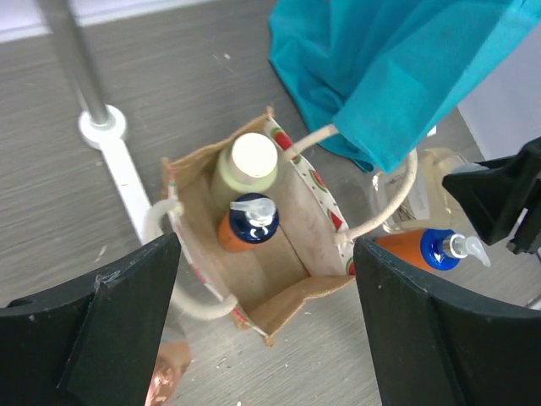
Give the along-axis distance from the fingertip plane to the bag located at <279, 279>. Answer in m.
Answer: 0.138 meters
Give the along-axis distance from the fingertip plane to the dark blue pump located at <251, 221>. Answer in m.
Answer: 0.112 meters
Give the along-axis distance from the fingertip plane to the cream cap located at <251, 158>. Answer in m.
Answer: 0.171 meters
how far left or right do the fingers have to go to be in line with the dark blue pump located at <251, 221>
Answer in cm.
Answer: 1.7 centimeters left
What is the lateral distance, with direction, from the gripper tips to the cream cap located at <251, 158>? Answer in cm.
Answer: 1.8 centimeters left
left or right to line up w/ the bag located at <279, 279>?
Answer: right
